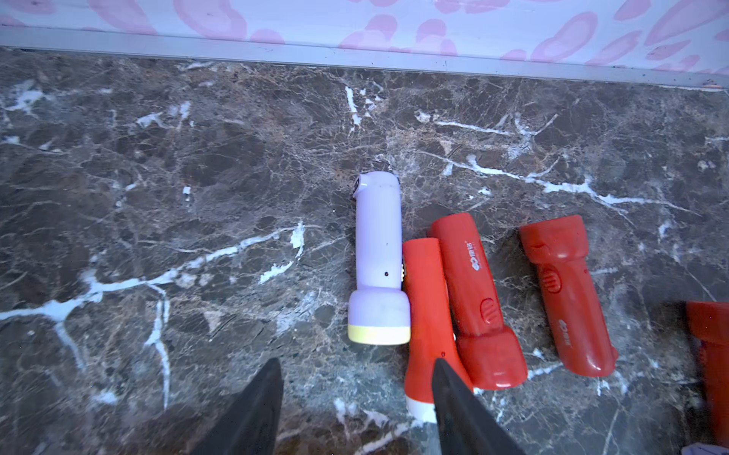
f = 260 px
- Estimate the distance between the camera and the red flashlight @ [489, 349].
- 180 millimetres
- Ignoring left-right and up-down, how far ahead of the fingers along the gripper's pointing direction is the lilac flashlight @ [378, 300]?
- 71 millimetres
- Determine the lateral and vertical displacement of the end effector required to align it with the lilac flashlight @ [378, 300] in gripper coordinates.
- Right by 14 millimetres, down by 33 millimetres
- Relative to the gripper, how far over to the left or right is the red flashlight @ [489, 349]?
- Right by 94 millimetres
